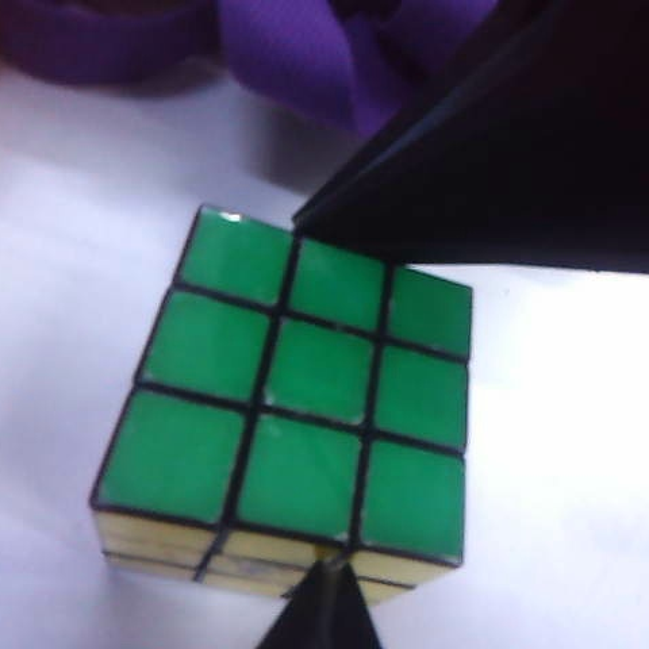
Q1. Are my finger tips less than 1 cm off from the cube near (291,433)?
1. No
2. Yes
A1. 1

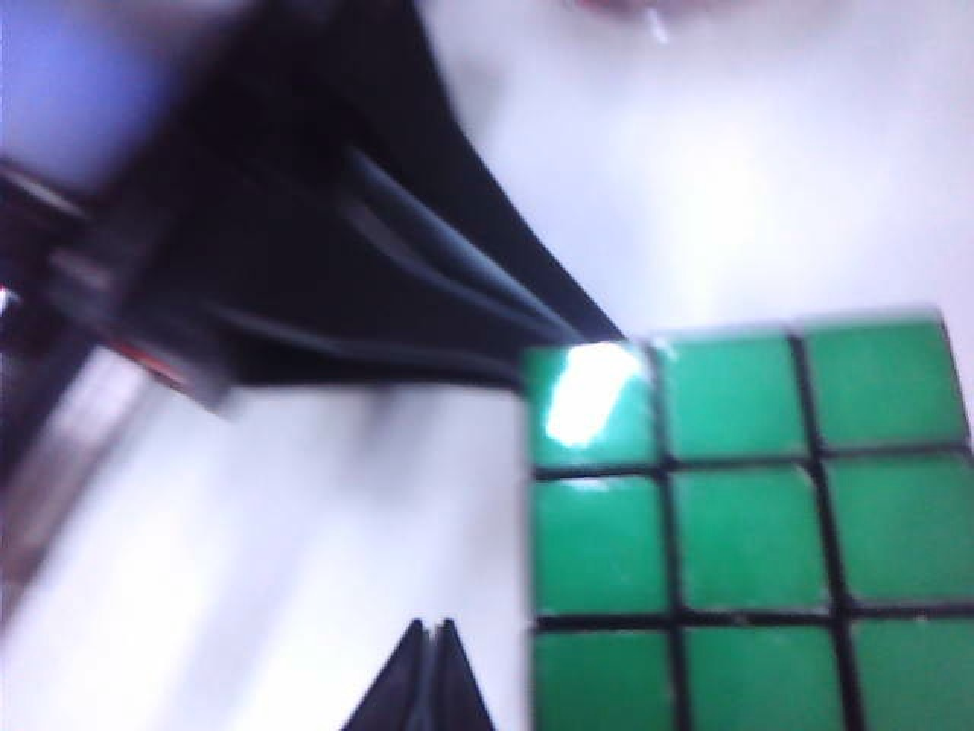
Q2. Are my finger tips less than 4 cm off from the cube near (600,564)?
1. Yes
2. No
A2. 1

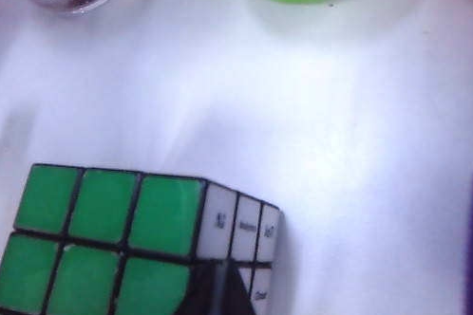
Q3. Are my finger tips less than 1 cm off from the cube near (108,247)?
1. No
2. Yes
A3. 1

